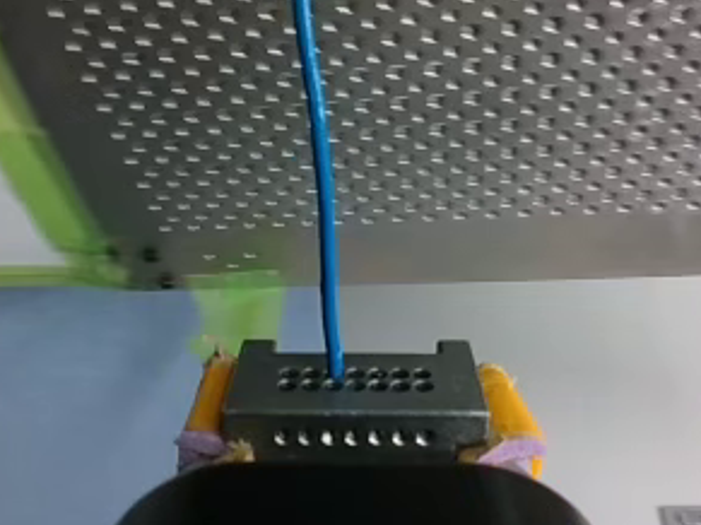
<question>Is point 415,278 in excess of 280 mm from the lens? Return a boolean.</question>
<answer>true</answer>
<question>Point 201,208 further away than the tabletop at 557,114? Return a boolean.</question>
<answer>true</answer>
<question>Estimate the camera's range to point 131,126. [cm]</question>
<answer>43.1 cm</answer>
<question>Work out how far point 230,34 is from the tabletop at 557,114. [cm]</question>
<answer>18.1 cm</answer>
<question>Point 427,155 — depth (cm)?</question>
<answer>42.9 cm</answer>
